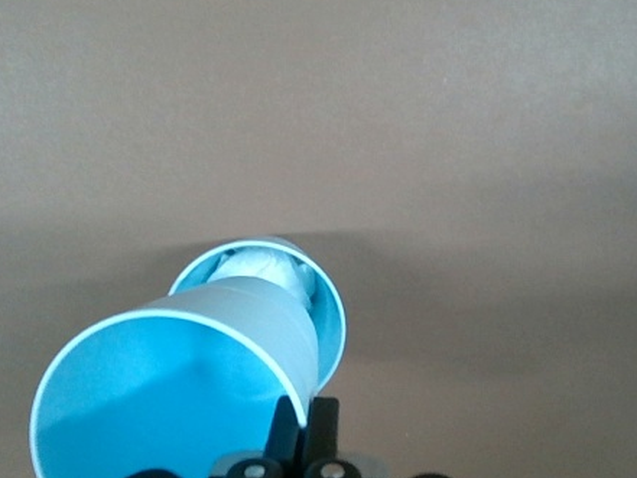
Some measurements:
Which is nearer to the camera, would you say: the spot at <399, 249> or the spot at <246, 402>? The spot at <246, 402>
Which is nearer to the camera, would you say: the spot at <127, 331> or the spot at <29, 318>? The spot at <127, 331>
